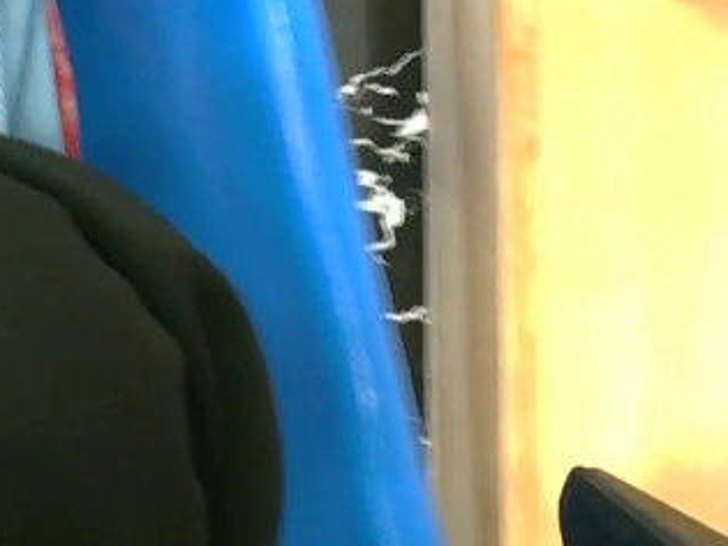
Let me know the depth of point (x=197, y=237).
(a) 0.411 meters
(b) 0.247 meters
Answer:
b
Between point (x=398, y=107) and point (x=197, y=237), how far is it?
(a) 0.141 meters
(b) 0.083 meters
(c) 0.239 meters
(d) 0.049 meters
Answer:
a
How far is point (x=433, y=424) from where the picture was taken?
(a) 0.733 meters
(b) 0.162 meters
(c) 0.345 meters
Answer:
c
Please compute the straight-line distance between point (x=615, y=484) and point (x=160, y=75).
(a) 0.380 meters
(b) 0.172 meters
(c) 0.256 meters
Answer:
b
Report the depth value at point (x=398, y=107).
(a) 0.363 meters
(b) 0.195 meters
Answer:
a
